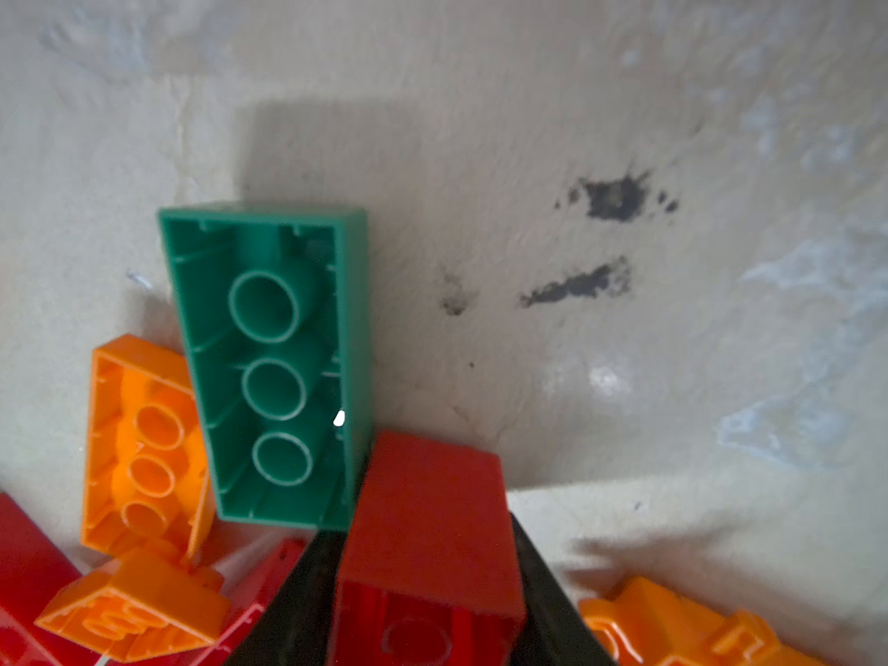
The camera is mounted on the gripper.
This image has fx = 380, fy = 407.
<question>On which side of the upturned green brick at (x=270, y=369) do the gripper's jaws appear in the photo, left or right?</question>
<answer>right</answer>
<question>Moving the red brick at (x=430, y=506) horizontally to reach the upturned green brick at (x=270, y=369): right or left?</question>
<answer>left</answer>
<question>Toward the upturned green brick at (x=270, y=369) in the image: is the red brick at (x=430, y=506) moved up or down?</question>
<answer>up</answer>
